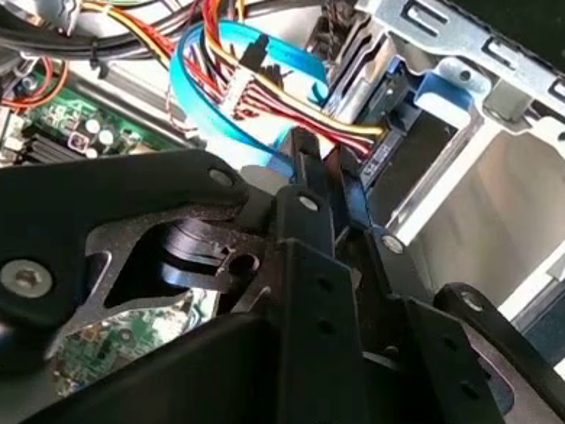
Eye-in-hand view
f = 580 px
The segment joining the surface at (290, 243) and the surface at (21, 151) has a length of 27.6 cm.
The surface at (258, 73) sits 16.4 cm from the camera.
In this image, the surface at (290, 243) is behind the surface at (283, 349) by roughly 2.6 cm.
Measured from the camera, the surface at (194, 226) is 10.7 cm away.
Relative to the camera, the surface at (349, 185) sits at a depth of 14.7 cm.
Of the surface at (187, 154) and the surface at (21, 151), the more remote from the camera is the surface at (21, 151).
